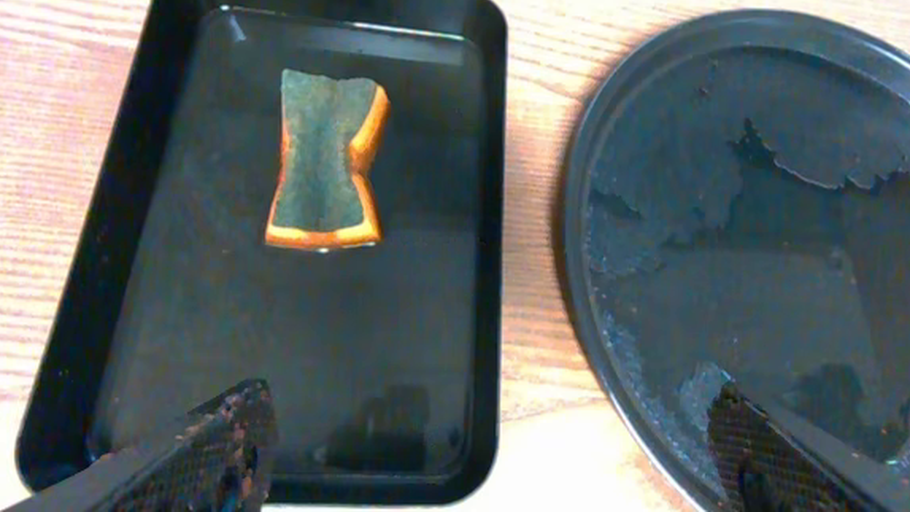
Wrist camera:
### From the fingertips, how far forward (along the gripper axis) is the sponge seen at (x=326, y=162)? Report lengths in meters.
0.179 meters

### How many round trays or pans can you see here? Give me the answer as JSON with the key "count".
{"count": 1}

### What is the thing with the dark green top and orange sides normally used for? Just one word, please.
Cleaning

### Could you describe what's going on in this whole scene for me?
A dark rectangular tray with a green and orange sponge in it sits on a light wood-grain surface. Beside it is a dark round tray or pan with patches of wetness or residue on it. Two dark gripper fingers reach in from the bottom of the view.

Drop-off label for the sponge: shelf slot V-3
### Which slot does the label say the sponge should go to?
The label says the sponge should go to slot V-3.

